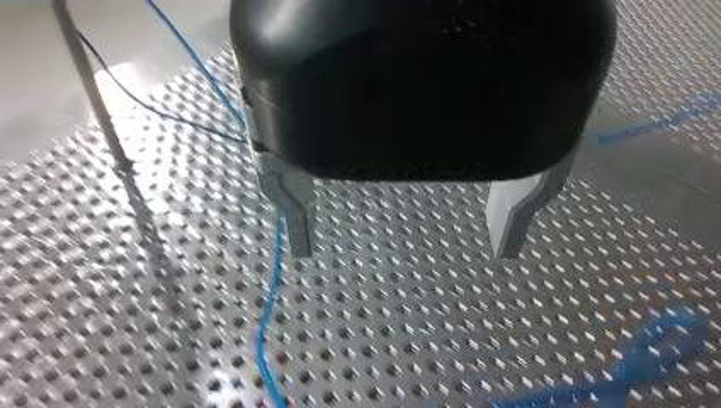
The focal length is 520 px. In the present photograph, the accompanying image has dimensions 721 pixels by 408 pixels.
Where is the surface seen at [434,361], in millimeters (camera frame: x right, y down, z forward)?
(46, 95, 346)

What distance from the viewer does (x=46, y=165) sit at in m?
0.43

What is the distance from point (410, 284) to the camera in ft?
1.26

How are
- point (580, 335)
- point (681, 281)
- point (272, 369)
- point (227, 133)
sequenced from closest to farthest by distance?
point (272, 369), point (580, 335), point (681, 281), point (227, 133)

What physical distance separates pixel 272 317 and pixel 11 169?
0.26 metres

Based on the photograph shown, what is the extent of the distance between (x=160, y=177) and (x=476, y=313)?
0.28m

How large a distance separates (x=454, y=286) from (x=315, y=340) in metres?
0.11

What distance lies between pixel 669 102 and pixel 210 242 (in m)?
0.49

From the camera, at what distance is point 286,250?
39.4 cm

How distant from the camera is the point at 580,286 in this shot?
393mm

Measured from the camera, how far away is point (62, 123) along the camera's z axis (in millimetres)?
463

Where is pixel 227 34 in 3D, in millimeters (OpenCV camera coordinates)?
(-152, -202, 566)

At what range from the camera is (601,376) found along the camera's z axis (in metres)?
0.35

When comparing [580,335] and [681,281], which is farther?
[681,281]

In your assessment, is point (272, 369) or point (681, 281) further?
point (681, 281)

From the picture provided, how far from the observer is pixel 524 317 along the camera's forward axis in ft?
1.22

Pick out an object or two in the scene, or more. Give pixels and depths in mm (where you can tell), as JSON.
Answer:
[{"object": "thin plain post", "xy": [90, 94], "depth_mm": 377}, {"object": "blue cable", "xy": [267, 313]}]

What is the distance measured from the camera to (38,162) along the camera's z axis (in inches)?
17.02
